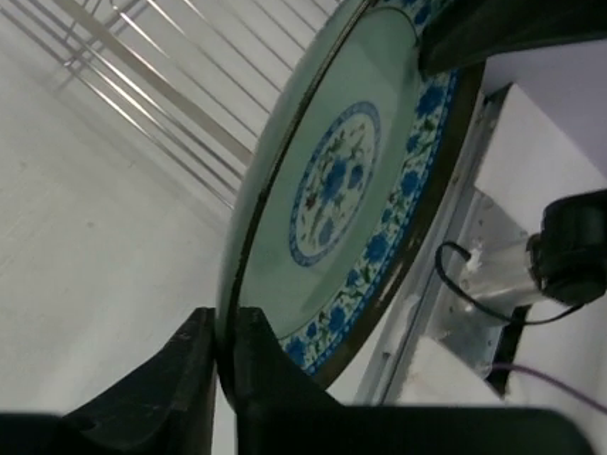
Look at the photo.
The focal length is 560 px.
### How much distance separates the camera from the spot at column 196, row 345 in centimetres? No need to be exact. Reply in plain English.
Approximately 11 cm.

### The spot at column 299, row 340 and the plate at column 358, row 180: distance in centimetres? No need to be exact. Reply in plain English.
It's about 6 cm.

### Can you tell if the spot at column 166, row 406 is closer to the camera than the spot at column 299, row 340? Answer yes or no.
Yes

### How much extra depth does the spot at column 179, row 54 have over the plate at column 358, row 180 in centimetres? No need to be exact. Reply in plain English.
About 29 cm.

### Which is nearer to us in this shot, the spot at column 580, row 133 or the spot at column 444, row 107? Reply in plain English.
The spot at column 444, row 107 is the nearer one.

